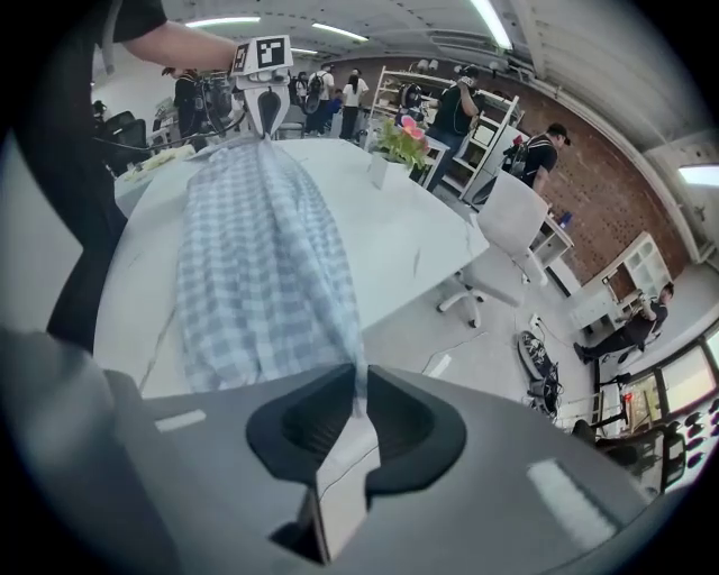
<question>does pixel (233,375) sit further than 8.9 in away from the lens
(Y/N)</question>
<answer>N</answer>
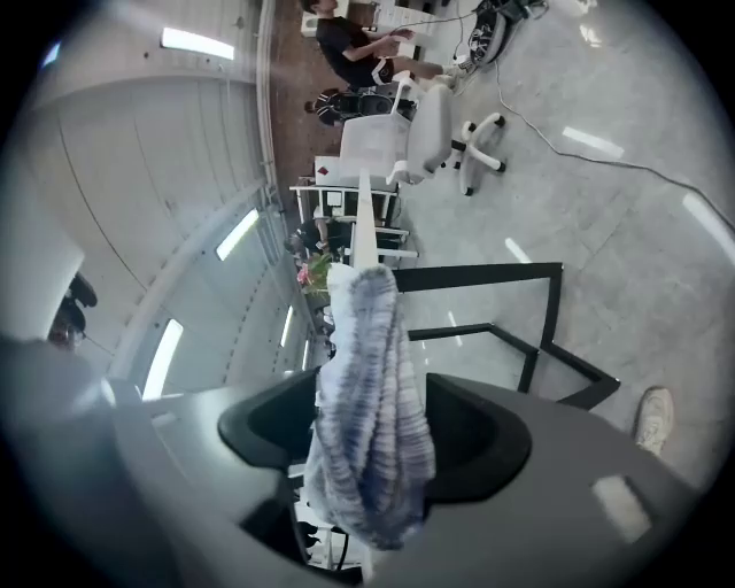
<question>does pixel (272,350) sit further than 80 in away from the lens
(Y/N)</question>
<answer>Y</answer>
